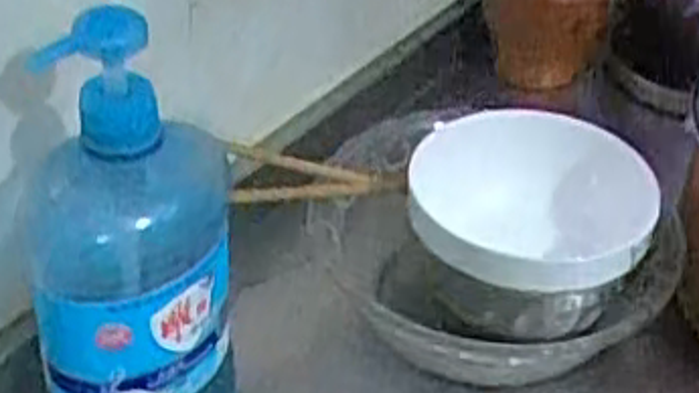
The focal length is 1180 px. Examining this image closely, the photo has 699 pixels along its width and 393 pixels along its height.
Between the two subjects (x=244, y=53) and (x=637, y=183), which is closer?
(x=637, y=183)

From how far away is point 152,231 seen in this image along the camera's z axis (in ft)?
1.89

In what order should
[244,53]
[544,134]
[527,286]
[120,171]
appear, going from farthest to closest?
1. [244,53]
2. [544,134]
3. [527,286]
4. [120,171]

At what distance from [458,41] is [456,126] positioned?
0.602ft

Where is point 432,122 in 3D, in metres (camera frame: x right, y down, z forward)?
(0.055, -0.049, 0.783)

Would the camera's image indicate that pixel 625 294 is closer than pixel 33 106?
No

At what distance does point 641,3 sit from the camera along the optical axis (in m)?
0.94

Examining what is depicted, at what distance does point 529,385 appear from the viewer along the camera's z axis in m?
0.67

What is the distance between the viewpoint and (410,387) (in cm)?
69.0

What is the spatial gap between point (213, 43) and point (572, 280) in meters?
0.58

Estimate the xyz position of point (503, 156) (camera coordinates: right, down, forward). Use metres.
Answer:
(0.097, -0.025, 0.741)

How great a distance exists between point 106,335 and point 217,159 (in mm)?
116

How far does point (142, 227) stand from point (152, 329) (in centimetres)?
5.3

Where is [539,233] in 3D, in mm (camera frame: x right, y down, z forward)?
(125, 25, 768)

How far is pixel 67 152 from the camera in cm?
55.6

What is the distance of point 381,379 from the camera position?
693mm

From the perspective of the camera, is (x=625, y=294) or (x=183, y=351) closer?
(x=183, y=351)

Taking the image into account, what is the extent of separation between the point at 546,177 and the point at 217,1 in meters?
0.37

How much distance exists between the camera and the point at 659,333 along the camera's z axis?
64.8cm

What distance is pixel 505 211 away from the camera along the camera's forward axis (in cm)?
76.2

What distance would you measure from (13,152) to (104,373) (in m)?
0.12

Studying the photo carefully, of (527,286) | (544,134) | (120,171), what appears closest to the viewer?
(120,171)

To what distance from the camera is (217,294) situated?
0.62 metres
